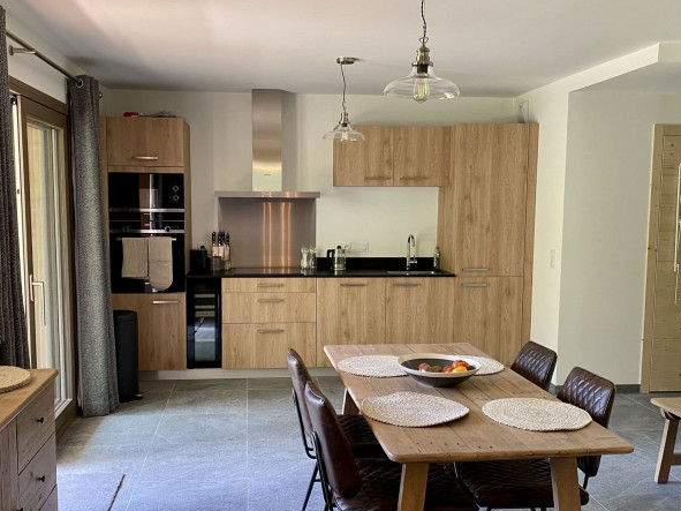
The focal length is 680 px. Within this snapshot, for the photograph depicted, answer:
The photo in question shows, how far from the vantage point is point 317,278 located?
229 inches

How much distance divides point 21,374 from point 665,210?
4882mm

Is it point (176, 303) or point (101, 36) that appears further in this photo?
point (176, 303)

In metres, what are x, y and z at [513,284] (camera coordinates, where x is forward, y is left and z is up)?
(5.98, -1.52, -0.26)

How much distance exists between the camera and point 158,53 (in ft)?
14.8

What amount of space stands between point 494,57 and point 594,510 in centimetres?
287

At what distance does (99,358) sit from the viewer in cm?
481

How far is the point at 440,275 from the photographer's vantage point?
235 inches

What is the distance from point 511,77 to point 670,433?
9.47 feet

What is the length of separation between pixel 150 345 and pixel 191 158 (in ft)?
5.63

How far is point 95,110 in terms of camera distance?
484 centimetres

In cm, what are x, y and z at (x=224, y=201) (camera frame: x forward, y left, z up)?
(618, 106, 49)

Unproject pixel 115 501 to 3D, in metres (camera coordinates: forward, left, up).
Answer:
(3.45, 1.16, -1.27)

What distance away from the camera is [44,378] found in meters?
2.70

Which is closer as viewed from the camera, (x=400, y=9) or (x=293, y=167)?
(x=400, y=9)

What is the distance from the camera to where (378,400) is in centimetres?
268

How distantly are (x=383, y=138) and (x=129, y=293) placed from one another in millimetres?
2536

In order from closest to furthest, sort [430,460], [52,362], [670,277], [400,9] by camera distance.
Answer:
[430,460], [400,9], [52,362], [670,277]

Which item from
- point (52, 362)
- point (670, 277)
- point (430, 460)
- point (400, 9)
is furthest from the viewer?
point (670, 277)

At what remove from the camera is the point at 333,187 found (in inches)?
249

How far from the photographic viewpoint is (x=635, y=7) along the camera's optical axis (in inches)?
134

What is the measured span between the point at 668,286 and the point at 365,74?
9.79ft
